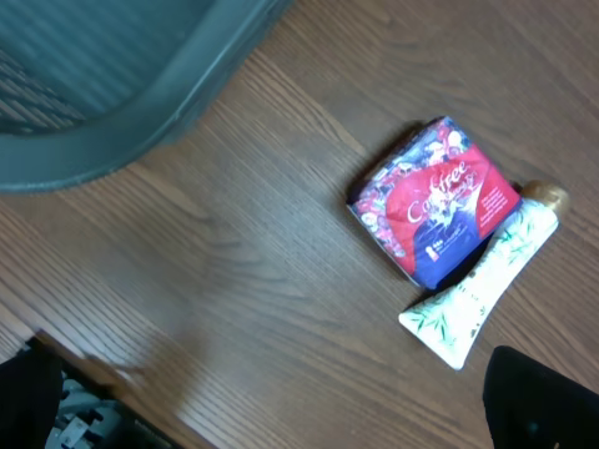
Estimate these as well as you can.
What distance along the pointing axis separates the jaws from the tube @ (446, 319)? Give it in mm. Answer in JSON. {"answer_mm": 249}
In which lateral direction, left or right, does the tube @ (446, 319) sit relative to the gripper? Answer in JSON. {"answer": "right"}
